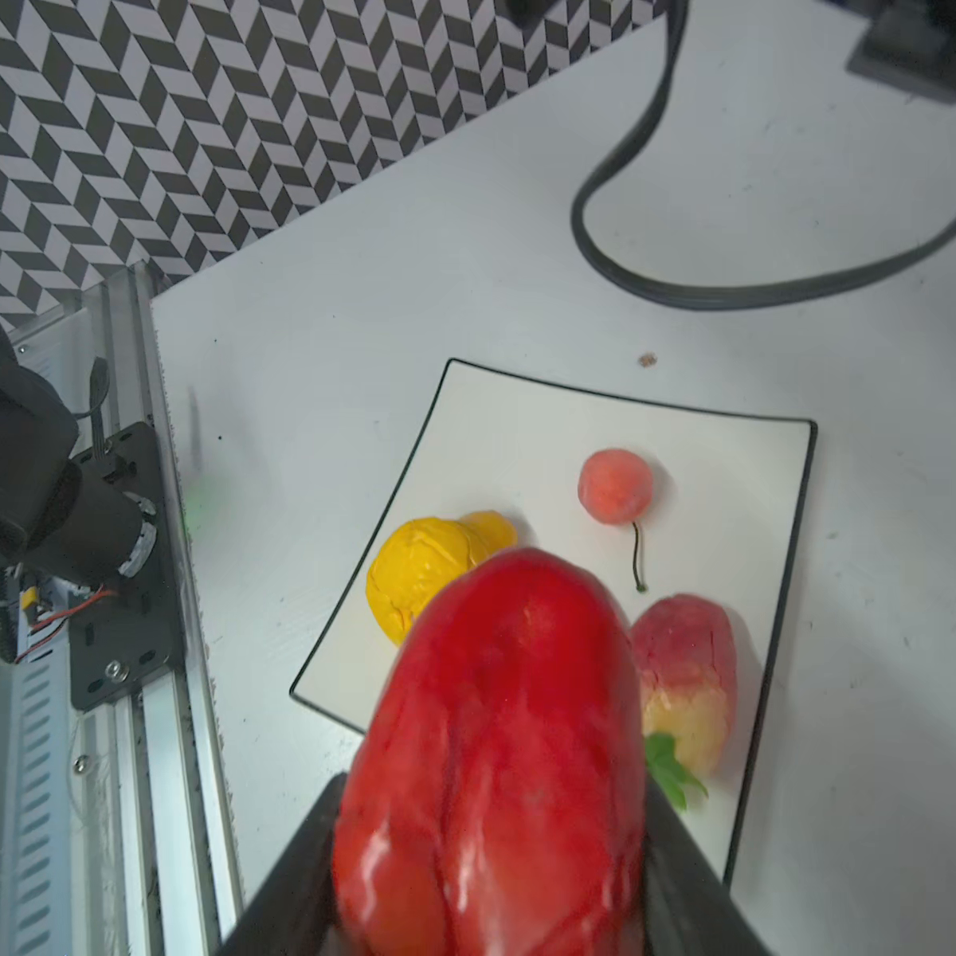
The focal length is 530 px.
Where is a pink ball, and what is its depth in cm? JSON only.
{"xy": [615, 489], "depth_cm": 27.0}
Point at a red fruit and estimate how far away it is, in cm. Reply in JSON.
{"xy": [492, 801], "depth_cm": 6.7}
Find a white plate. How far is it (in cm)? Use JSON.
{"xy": [508, 436], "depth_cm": 33.6}
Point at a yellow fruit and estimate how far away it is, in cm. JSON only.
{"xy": [434, 549], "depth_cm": 24.3}
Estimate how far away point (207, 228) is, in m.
0.532
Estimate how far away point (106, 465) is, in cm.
40.0
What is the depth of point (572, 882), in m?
0.062
